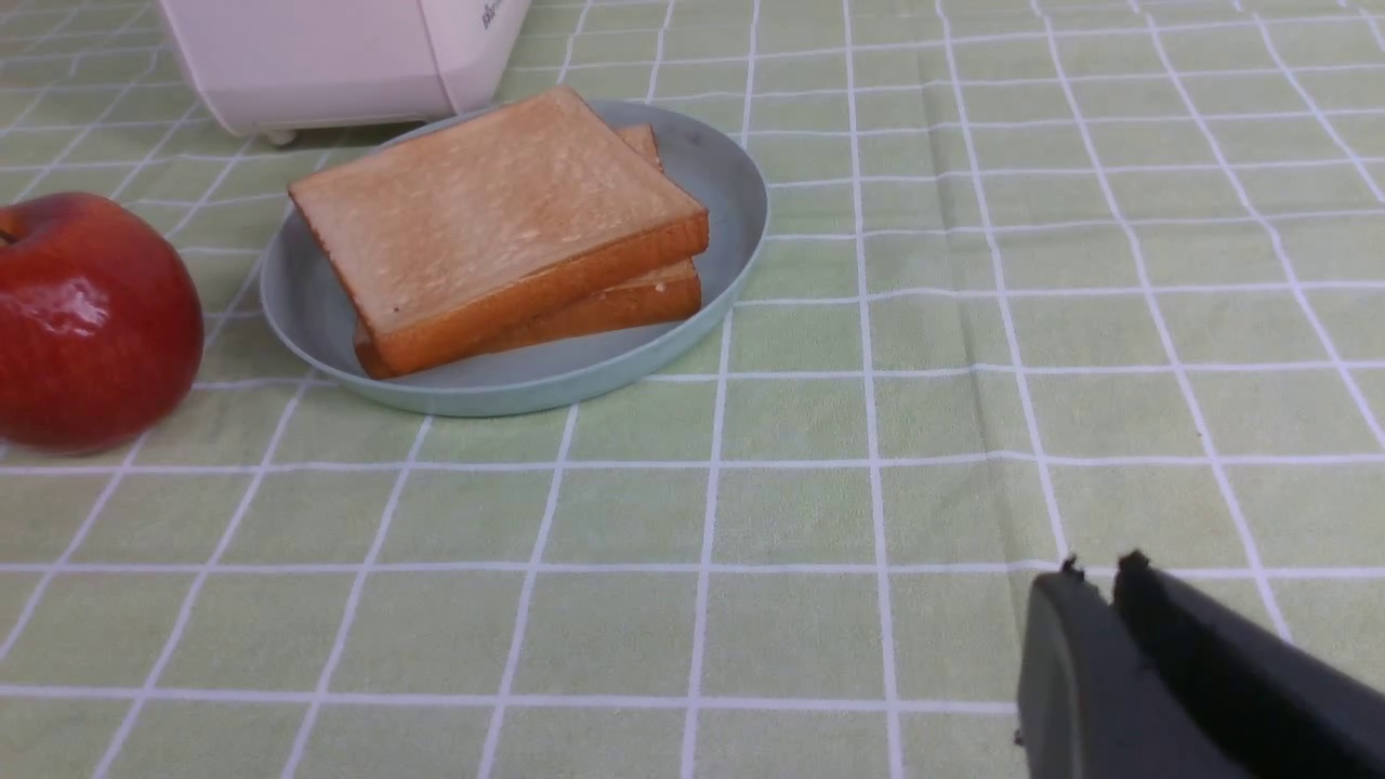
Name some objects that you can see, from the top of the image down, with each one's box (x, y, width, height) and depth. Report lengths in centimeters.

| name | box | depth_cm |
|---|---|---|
| white toaster | [159, 0, 370, 145] | 41.3 |
| toasted bread slice | [289, 85, 420, 290] | 33.3 |
| light blue plate | [261, 100, 507, 317] | 35.8 |
| toasted bread slice | [354, 124, 347, 255] | 33.4 |
| red apple | [0, 193, 203, 261] | 28.8 |

